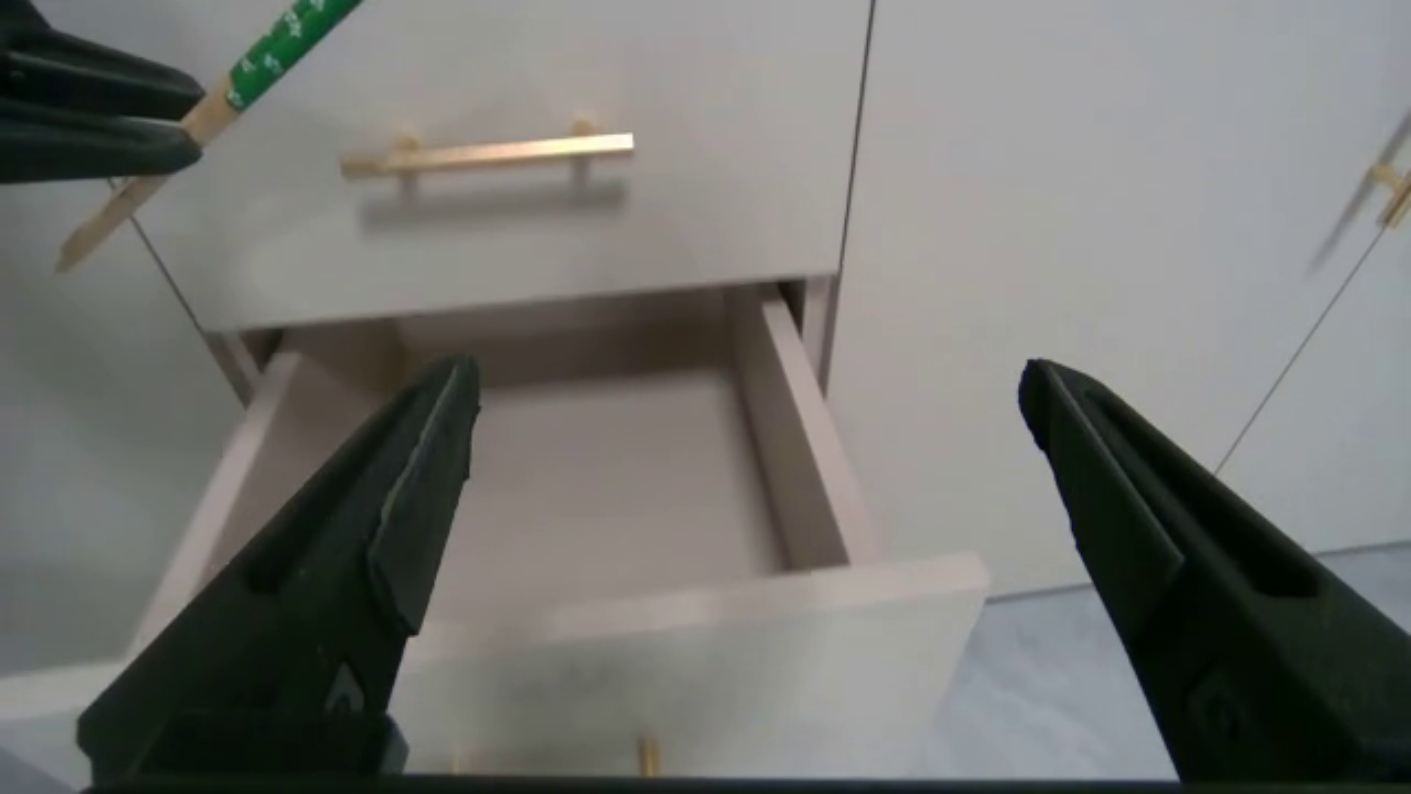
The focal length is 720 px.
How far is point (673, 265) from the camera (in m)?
0.429
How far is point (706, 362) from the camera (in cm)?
61.3
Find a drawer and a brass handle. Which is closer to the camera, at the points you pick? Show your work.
Drawer: at (292, 245), depth ≈ 38.9 cm
Brass handle: at (408, 162), depth ≈ 34.6 cm
Depths: 34.6 < 38.9
Closer to the camera: brass handle
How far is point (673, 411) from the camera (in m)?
0.578
